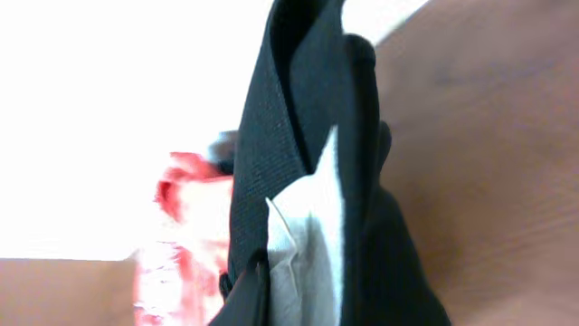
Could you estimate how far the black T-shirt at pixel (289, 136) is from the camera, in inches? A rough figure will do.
4
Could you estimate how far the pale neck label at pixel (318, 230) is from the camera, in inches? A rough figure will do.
3
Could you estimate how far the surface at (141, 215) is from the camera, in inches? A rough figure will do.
23
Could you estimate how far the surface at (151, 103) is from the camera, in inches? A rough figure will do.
15
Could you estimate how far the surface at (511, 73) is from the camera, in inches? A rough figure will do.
10
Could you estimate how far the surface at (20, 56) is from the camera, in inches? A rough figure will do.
11
